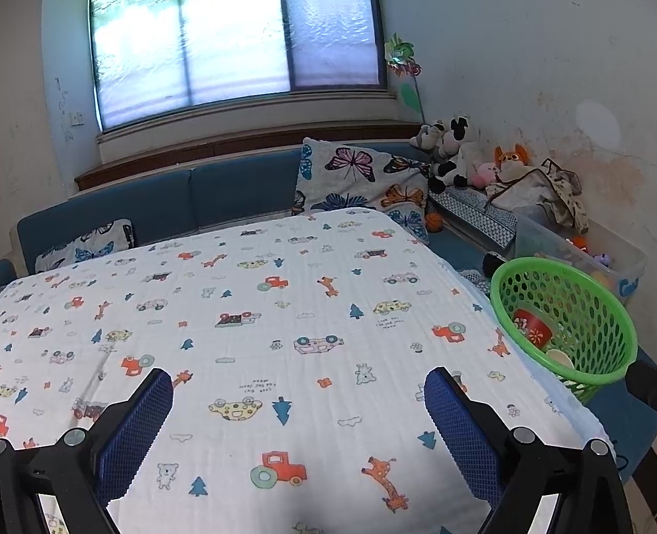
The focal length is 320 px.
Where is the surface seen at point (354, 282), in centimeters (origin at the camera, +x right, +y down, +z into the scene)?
(3.7, 2.2, 44.9)

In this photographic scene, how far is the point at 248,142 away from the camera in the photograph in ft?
4.985

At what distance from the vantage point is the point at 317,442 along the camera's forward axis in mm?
234

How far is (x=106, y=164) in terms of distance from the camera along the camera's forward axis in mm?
1594

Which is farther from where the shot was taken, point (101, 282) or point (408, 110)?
point (408, 110)

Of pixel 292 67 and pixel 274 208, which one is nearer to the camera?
pixel 274 208

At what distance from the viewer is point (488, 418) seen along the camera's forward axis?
0.248 ft

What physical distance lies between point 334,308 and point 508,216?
91.7 cm

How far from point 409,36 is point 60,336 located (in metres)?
2.177

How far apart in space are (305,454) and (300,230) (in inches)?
18.42

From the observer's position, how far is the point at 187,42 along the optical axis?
1543 millimetres

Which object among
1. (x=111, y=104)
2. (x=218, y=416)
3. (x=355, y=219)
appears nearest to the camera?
(x=218, y=416)

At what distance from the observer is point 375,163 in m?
1.314

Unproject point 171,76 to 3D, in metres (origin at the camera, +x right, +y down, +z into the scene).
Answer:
(-0.996, -1.292, 1.628)

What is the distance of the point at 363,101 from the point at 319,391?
2107mm

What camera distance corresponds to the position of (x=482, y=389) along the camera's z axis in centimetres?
26.9

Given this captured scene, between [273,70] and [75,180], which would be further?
[273,70]

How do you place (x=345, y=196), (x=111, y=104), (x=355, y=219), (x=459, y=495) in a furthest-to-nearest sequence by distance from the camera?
(x=111, y=104), (x=345, y=196), (x=355, y=219), (x=459, y=495)

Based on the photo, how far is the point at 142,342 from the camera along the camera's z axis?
346 mm

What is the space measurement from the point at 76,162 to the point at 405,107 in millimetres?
2054

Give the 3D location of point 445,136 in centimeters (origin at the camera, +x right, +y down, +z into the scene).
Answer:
(55.6, -61.0, 132.0)

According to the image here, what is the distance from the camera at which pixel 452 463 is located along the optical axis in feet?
0.676

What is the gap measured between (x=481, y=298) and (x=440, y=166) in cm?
117.3
